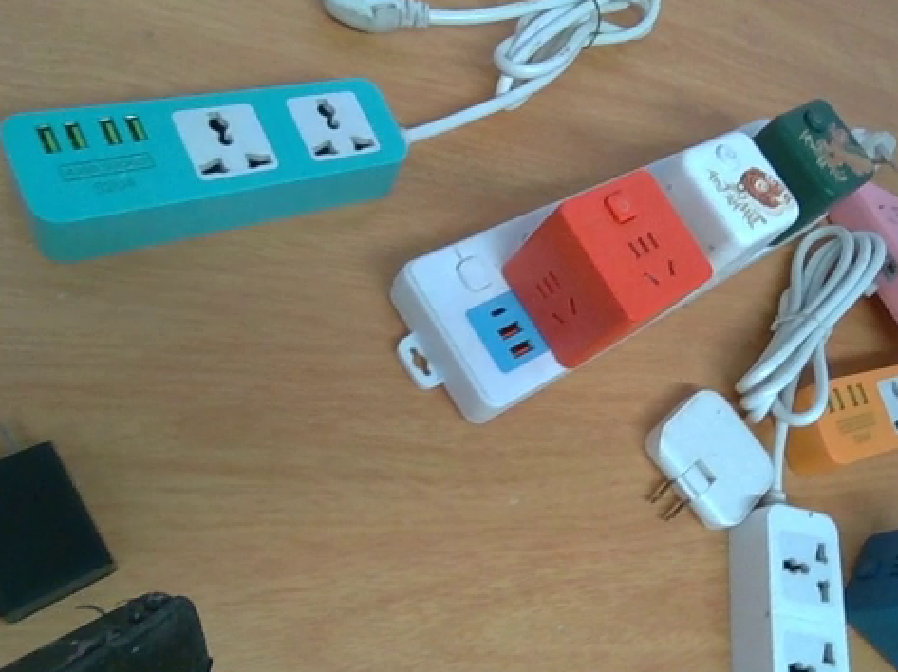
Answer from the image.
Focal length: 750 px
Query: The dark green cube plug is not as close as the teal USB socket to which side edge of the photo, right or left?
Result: Left
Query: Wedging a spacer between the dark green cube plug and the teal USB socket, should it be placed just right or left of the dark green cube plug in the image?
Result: Left
